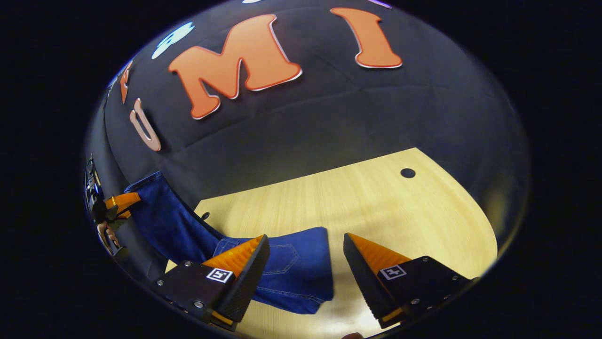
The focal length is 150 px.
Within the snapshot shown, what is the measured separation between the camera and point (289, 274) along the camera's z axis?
0.244 meters

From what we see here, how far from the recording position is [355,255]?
0.107 meters

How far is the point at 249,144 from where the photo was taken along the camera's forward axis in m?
0.471

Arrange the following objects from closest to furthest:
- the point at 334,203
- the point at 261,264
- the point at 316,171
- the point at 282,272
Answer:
the point at 261,264 → the point at 282,272 → the point at 334,203 → the point at 316,171

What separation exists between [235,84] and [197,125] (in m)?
0.212

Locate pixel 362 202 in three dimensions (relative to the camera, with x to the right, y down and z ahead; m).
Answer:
(0.168, 0.092, 0.385)

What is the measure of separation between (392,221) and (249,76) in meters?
0.551

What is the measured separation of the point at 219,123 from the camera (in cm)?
40.3

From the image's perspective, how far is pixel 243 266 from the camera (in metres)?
0.085

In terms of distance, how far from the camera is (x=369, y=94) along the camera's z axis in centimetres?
35.1

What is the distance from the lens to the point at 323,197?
1.510ft

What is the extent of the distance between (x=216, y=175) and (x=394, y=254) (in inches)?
25.83

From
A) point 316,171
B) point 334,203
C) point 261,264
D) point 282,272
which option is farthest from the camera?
point 316,171

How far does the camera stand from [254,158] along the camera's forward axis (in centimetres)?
51.4

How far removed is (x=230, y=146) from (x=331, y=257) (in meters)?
0.482

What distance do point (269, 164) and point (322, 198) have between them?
23.4 cm

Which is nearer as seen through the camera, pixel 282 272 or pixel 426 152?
pixel 282 272

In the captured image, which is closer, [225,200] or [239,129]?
[239,129]

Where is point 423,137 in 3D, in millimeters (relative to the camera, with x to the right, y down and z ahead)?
(488, -163, 443)

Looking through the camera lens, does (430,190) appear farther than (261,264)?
Yes

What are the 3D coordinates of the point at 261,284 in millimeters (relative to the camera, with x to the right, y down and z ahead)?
(-86, 268, 229)

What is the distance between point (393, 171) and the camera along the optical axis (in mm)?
438

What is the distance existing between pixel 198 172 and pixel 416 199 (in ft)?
2.632
